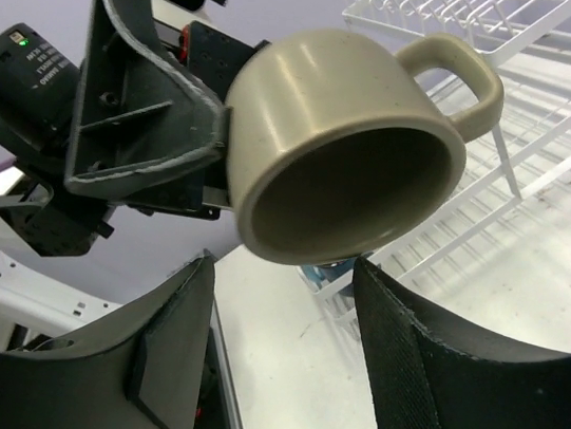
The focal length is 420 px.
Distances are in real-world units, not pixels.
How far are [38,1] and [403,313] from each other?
0.638m

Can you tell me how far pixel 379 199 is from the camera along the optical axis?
138mm

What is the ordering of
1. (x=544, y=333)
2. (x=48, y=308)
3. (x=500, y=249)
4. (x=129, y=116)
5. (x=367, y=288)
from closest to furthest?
(x=367, y=288)
(x=129, y=116)
(x=544, y=333)
(x=48, y=308)
(x=500, y=249)

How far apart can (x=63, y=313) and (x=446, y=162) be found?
0.445m

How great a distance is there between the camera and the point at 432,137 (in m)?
0.112

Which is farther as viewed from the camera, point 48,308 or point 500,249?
point 500,249

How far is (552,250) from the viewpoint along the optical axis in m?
0.443

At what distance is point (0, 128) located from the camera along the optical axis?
0.220 m

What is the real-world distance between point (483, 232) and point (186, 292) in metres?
0.479

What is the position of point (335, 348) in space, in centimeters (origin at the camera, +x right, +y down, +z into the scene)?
(6.1, 16.4, 51.2)

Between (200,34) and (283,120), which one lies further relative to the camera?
(200,34)

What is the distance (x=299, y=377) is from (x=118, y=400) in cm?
47.8

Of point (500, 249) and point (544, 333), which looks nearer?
point (544, 333)

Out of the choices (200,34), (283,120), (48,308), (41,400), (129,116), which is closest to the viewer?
(41,400)

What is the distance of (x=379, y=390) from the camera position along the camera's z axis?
0.357 ft

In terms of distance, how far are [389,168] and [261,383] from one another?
47.0 centimetres

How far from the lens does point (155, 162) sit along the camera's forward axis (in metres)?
0.135

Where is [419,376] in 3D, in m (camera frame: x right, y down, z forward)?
(0.024, 0.029, 0.076)

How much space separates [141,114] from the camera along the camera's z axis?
0.149m

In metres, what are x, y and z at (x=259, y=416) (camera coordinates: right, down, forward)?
(-0.032, 0.245, 0.504)

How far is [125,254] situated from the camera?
77.2 centimetres

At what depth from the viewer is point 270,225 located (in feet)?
0.403

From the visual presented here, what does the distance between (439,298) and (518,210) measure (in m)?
0.147
